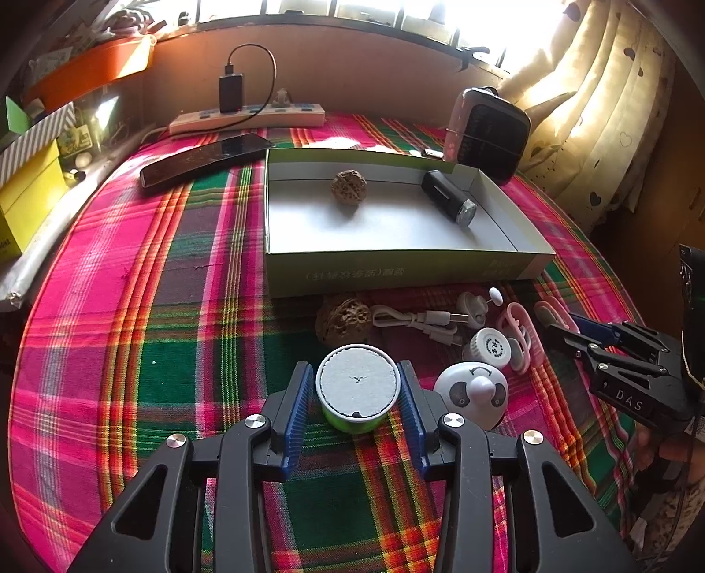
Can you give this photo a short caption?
Gripper at a tartan-covered table
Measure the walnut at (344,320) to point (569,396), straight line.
18.1 centimeters
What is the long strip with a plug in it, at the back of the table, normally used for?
It lets several electrical devices be plugged in and powered from one outlet.
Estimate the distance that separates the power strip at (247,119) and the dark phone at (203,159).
14.7 centimeters
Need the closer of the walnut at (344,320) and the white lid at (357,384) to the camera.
The white lid
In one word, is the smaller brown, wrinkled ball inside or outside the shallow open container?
Inside
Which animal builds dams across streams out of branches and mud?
The beaver
